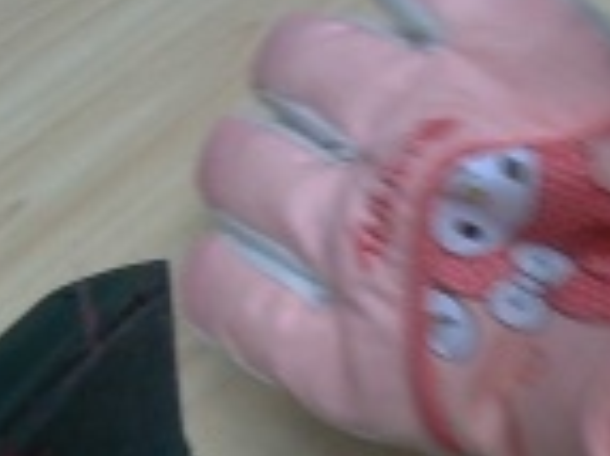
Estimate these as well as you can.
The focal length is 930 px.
The glove at pixel column 565, row 270 sits 0.159 m from the camera.
Seen from the camera, pixel column 138, row 151 lies further off than pixel column 322, row 108 by about 0.110 m.
Seen from the camera, pixel column 347, row 10 lies at a depth of 0.325 m.
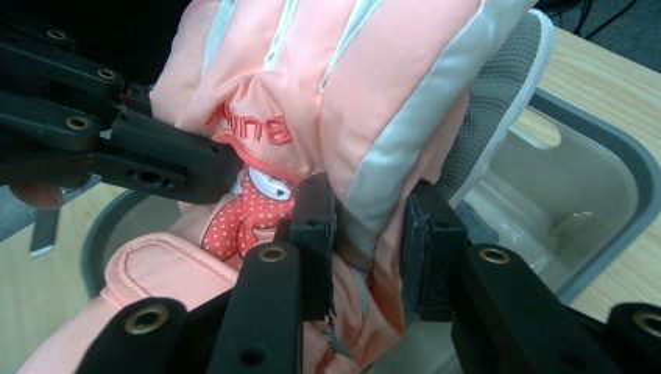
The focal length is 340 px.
Pixel column 646, row 265 sits 0.220 m from the camera.
Seen from the camera, pixel column 544, row 184 lies further off than pixel column 161, row 324 by about 0.176 m.
Seen from the camera, pixel column 605, row 83 lies at a depth of 0.296 m.
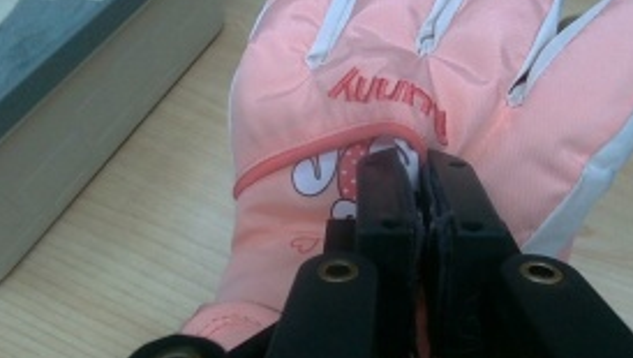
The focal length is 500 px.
The grey bin at pixel column 102, row 21 sits 0.248 m from the camera.
Seen from the camera, pixel column 132, row 162 lies at a depth of 0.304 m.
